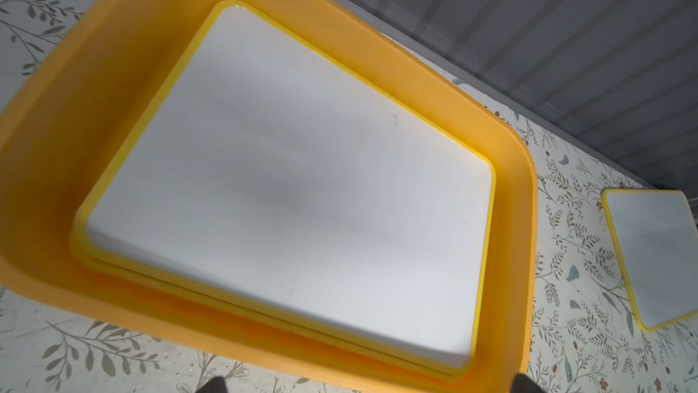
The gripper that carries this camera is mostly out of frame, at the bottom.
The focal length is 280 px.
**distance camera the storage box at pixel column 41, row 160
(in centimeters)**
14.7 cm

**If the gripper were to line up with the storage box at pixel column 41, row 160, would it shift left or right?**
Left

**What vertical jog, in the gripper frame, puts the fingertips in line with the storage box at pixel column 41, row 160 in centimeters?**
Up 5.1 cm

